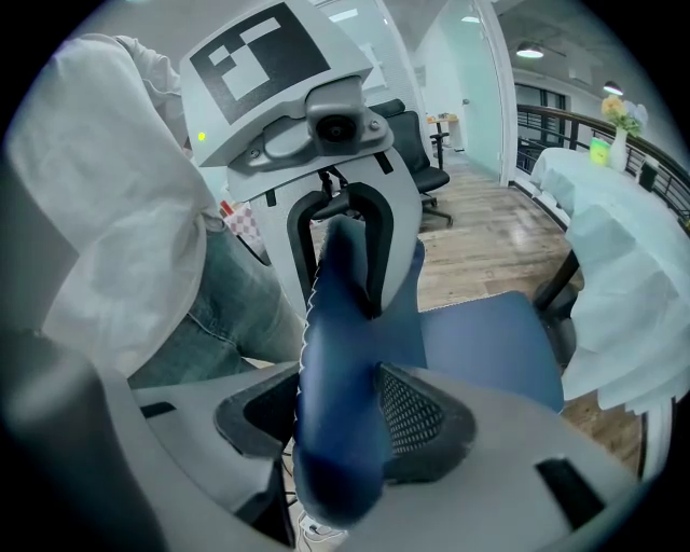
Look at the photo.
| more distant: the surface at <328, 277> or the surface at <479, 263> | the surface at <479, 263> |
| the backrest at <350, 302> depth estimate | 114 mm |
| nearer item, the surface at <275, 332> vs the surface at <343, 155> | the surface at <343, 155> |
